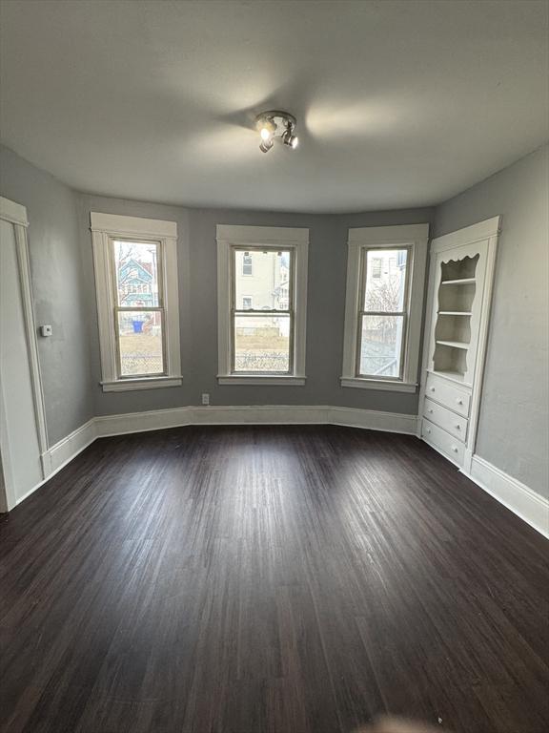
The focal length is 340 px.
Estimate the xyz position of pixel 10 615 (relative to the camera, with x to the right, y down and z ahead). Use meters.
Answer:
(-1.27, 1.19, 1.64)

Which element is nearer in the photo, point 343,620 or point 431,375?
point 343,620

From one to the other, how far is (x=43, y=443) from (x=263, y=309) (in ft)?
8.58

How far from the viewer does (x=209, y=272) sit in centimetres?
405

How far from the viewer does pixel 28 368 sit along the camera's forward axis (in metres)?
2.71

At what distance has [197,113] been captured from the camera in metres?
1.96

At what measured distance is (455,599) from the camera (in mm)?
1768

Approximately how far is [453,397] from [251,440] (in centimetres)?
215

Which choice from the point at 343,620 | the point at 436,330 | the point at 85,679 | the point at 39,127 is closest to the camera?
the point at 85,679

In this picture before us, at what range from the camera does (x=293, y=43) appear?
1.44 meters

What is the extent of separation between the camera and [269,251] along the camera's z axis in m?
4.13

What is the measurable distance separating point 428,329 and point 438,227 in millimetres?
1086

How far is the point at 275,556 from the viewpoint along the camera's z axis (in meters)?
2.05

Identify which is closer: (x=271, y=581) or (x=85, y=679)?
(x=85, y=679)

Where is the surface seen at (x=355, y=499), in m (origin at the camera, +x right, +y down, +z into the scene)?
(0.64, 1.05, 2.69)

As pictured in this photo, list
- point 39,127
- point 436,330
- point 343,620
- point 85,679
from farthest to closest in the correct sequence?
point 436,330
point 39,127
point 343,620
point 85,679

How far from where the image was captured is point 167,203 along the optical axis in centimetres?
379

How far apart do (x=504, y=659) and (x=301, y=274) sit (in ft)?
11.8

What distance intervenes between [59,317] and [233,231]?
206 cm

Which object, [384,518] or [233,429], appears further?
[233,429]

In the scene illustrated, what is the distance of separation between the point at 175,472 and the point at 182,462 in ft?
0.71

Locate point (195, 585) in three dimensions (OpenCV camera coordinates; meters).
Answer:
(-0.42, 1.17, 1.82)

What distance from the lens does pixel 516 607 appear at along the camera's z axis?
1732 millimetres
